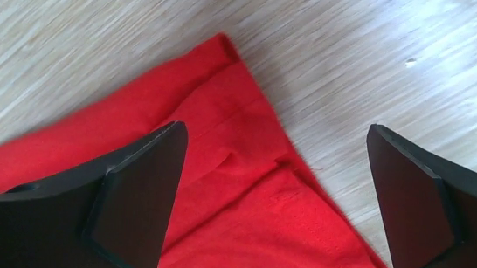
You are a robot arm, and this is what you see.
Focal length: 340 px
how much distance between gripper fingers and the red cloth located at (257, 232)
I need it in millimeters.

108 mm

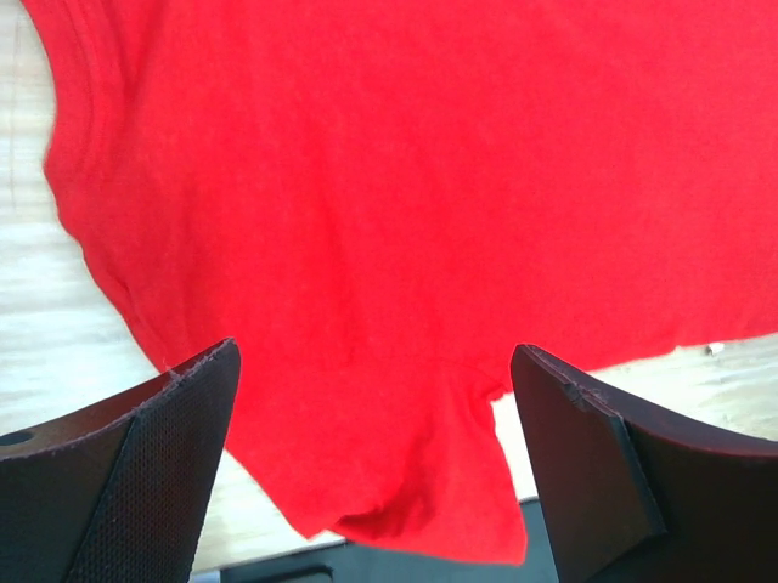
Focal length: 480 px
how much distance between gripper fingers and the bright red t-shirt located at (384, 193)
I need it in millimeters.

189 mm

